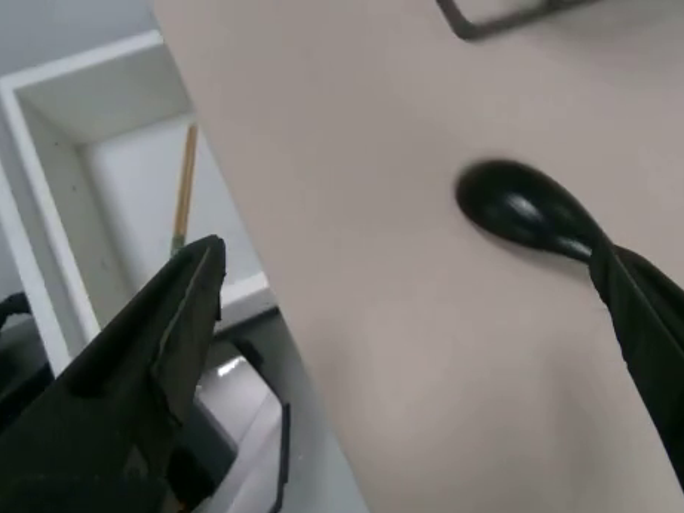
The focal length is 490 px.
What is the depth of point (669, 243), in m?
0.28
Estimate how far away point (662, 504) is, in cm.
24.7
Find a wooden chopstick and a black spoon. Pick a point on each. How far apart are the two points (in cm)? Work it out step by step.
Wooden chopstick: at (180, 224), depth ≈ 64.5 cm
Black spoon: at (514, 200), depth ≈ 24.1 cm
Offset in the image plane ≈ 32.9 cm
Depth offset = 64.5 − 24.1 = 40.4 cm
Straight-line distance = √(offset in the image plane² + depth offset²) = √(32.9² + 40.4²) = 52.1 cm
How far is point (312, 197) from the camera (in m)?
0.24
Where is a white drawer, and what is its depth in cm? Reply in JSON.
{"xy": [77, 120], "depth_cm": 60.7}
